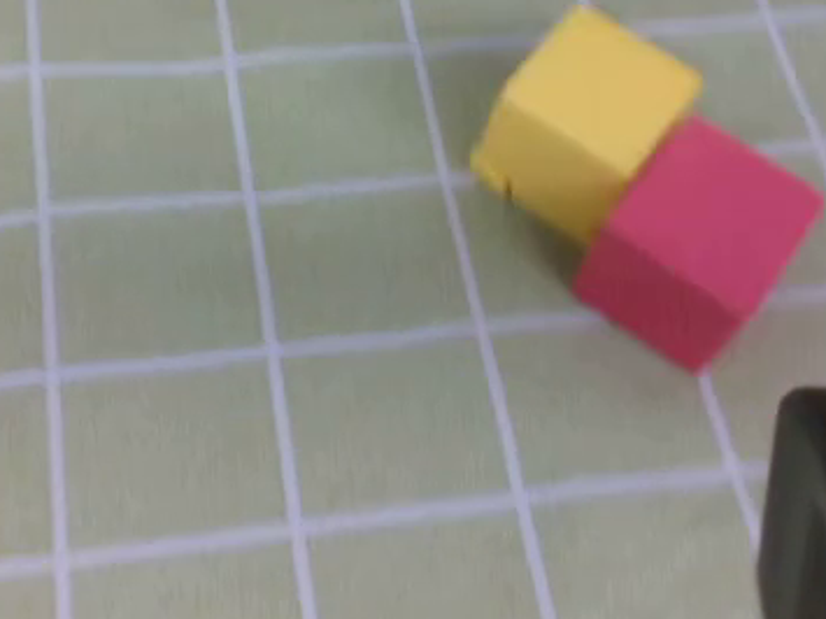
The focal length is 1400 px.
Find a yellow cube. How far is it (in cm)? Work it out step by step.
Pixel: (580, 117)
Opposite edges: (516, 202), (641, 40)
Size in pixels = sqrt((641 - 516)^2 + (202 - 40)^2) = 205 px
Actual size ≈ 4.9 cm
Distance from the camera = focal length * actual size / size in pixels = 1400 * 4.9 / 205 = 33.5 cm
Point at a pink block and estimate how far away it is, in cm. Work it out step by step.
Pixel: (682, 266)
Opposite edges: (637, 334), (755, 153)
Size in pixels = sqrt((755 - 637)^2 + (334 - 153)^2) = 216 px
Actual size ≈ 4.9 cm
Distance from the camera = focal length * actual size / size in pixels = 1400 * 4.9 / 216 = 31.8 cm
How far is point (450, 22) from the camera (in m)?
0.374
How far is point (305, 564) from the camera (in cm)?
29.3
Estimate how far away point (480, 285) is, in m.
0.331
